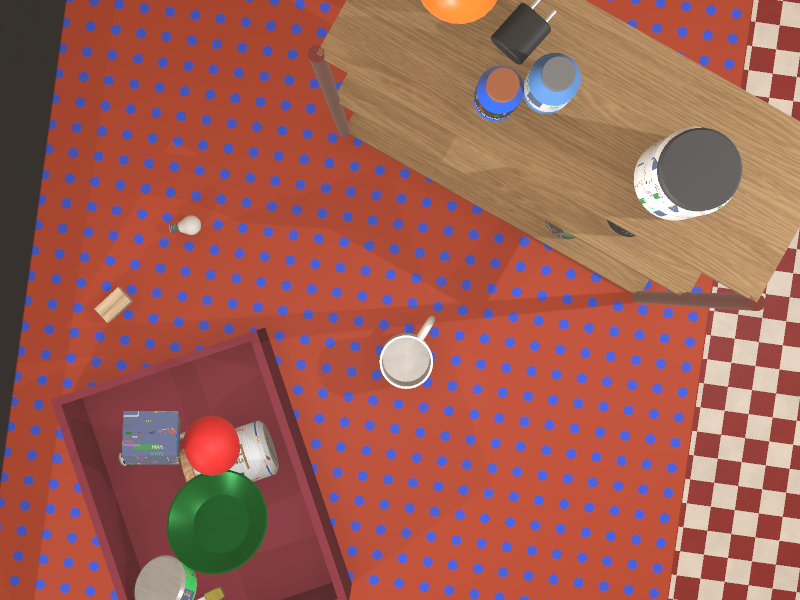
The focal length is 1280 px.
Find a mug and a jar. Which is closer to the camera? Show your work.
Mug: at (407, 358), depth ≈ 188.2 cm
Jar: at (688, 174), depth ≈ 113.9 cm
Depths: 113.9 < 188.2
Closer: jar
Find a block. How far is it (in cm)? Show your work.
Position in the image: (113, 304)
Edge pixels: (101, 316), (125, 294)
Span in the image = √((125 - 101)² + (316 - 294)²) = 33 px
True span ≈ 4.8 cm
Distance = focal length × true span / span in the image = 1280 × 4.8 / 33 = 186.2 cm
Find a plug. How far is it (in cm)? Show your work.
Position in the image: (522, 32)
Edge pixels: (511, 15), (540, 41)
Span in the image = √((540 - 511)² + (41 - 15)²) = 39 px
True span ≈ 3.7 cm
Distance = focal length × true span / span in the image = 1280 × 3.7 / 39 = 121.4 cm
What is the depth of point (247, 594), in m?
1.887
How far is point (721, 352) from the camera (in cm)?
254.5
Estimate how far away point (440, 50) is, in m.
1.253
